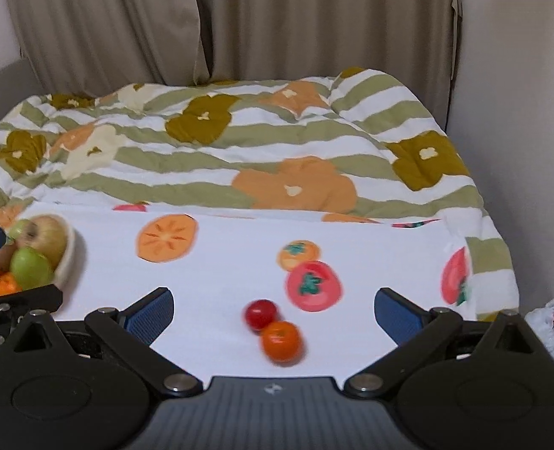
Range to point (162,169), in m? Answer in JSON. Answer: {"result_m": 0.834}
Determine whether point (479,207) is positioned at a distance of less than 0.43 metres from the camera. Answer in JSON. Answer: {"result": false}
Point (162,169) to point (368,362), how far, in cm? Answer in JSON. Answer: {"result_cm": 75.5}
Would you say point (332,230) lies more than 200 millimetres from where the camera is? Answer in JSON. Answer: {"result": true}
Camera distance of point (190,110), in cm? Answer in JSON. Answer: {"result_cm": 102.0}
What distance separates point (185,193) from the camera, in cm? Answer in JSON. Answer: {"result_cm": 73.8}
